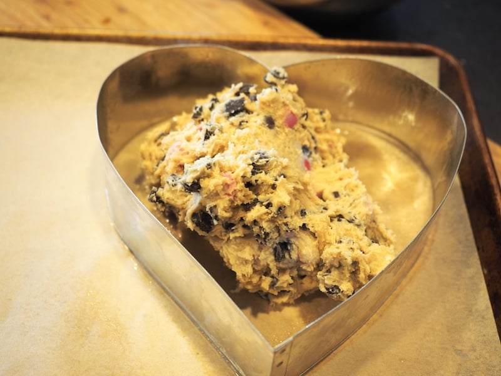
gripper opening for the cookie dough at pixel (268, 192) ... 11 cm
